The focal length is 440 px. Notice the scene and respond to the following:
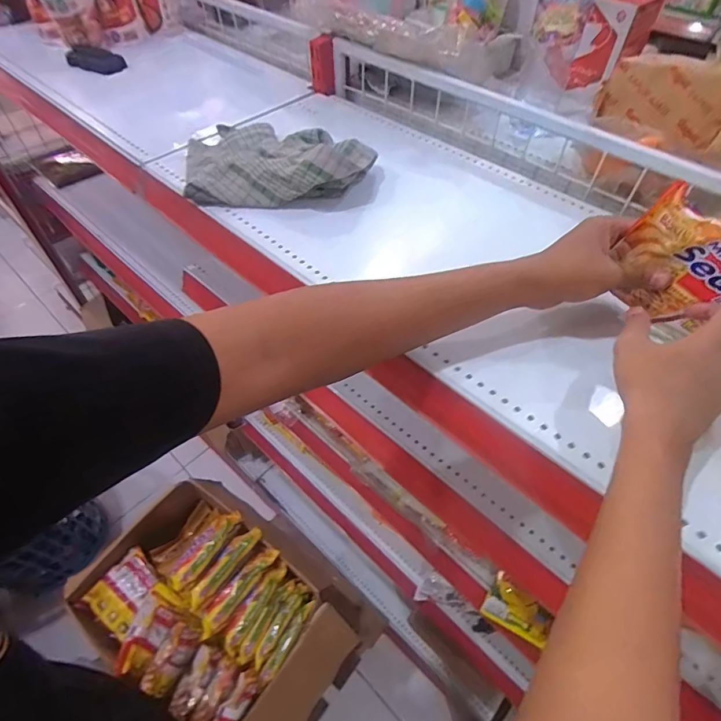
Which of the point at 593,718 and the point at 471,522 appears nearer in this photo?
the point at 593,718

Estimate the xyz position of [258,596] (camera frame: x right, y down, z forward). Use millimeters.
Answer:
(-164, 383, 713)

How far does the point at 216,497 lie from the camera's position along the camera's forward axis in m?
0.882

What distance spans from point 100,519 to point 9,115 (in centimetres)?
120.8

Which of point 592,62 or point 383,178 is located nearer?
point 383,178

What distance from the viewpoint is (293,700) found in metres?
0.678

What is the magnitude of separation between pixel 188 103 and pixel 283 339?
90.7cm

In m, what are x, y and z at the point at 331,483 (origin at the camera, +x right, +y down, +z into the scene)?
(-0.068, 0.291, 1.042)

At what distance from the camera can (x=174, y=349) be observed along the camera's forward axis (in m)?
0.274

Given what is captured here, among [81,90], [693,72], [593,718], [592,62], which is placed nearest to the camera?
[593,718]

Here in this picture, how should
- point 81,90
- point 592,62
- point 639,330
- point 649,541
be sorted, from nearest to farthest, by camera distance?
point 649,541, point 639,330, point 592,62, point 81,90

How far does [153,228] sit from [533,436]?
1437 mm

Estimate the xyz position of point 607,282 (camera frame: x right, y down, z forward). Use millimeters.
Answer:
(213, -67, 380)

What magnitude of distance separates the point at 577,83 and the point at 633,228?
0.477m

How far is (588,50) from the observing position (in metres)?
0.686

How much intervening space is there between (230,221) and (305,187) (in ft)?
0.330

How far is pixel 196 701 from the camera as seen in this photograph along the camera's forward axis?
61.6 cm

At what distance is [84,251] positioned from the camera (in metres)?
1.518

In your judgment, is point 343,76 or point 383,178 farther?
point 343,76

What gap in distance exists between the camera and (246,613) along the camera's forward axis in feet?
2.291

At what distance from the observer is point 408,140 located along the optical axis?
65.4cm

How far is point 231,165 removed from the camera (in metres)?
0.555

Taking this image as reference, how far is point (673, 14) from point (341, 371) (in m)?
1.752
